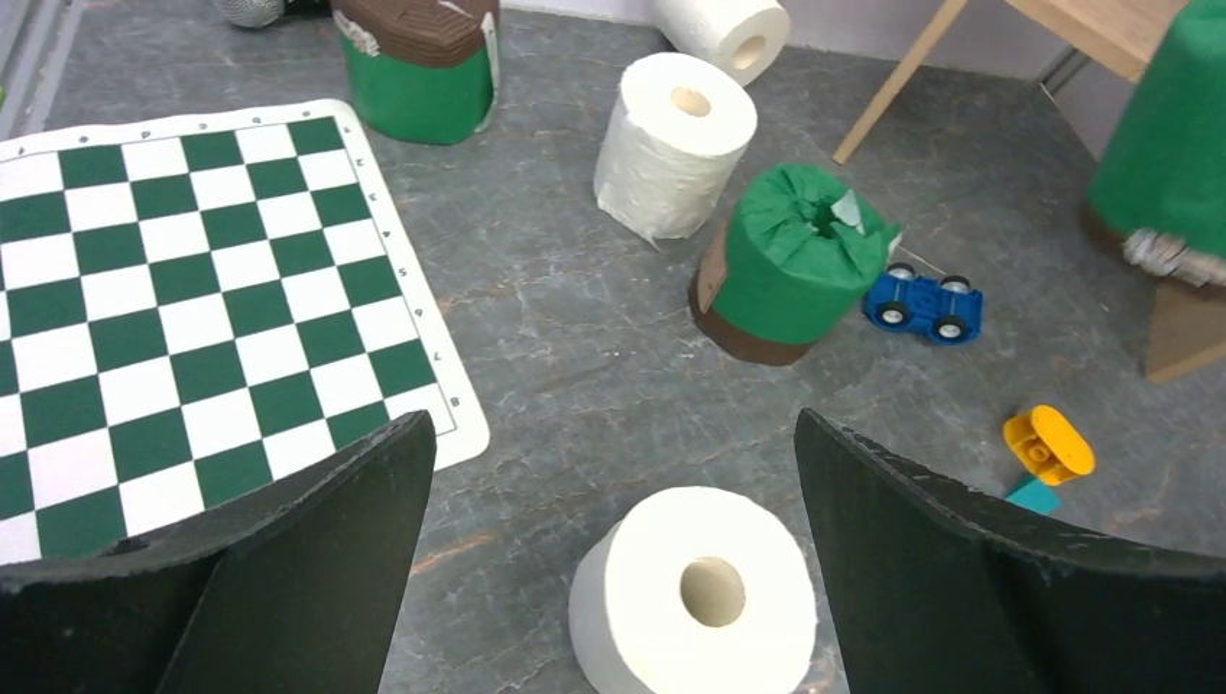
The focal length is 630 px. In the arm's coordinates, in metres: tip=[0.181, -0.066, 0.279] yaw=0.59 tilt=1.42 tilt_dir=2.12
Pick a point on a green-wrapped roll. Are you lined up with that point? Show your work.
Green-wrapped roll: pixel (794, 260)
Where the gripper would land, going straight down: (503, 604)
Gap right in the image ≈ 0.160 m
Gap up in the image ≈ 0.202 m
Image right, in the arm's axes = (cos(yaw), sin(yaw)) = (cos(0.59), sin(0.59)) = (0.831, 0.556)
Image up, in the arm's axes = (-sin(yaw), cos(yaw)) = (-0.556, 0.831)
Move = gap right × image right + gap up × image up = 0.160 × (0.831, 0.556) + 0.202 × (-0.556, 0.831) = (0.021, 0.257) m
Target = tip + move = (0.181, -0.066) + (0.021, 0.257) = (0.202, 0.191) m
Distance to move = √(0.021² + 0.257²) = 0.258 m
Lined up (within 0.02 m)? 0.258 ≥ 0.02, so no
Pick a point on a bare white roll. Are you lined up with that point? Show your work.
Bare white roll: pixel (683, 122)
Where the gripper would land, going straight down: (503, 604)
Gap right in the image ≈ 0.093 m
Gap up in the image ≈ 0.328 m
Image right, in the arm's axes = (cos(yaw), sin(yaw)) = (cos(0.59), sin(0.59)) = (0.831, 0.556)
Image up, in the arm's axes = (-sin(yaw), cos(yaw)) = (-0.556, 0.831)
Move = gap right × image right + gap up × image up = 0.093 × (0.831, 0.556) + 0.328 × (-0.556, 0.831) = (-0.105, 0.324) m
Target = tip + move = (0.181, -0.066) + (-0.105, 0.324) = (0.076, 0.258) m
Distance to move = √((-0.105)² + 0.324²) = 0.341 m
Lined up (within 0.02 m)? 0.341 ≥ 0.02, so no
